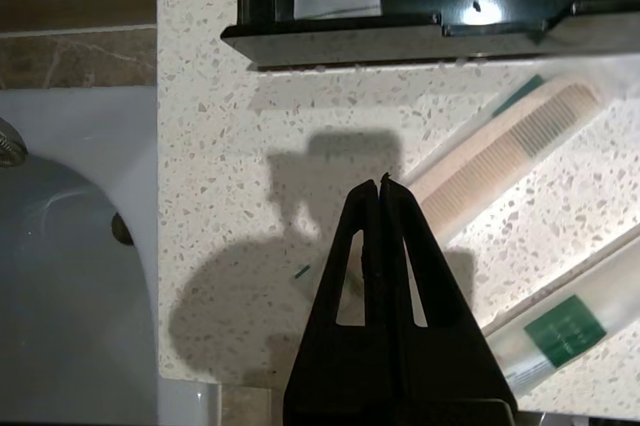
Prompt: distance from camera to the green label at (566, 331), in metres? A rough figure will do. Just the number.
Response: 0.19

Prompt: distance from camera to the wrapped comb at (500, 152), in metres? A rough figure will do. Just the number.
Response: 0.20

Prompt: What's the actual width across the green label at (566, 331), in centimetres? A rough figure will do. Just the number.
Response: 3

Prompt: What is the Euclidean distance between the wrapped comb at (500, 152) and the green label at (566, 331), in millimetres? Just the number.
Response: 85

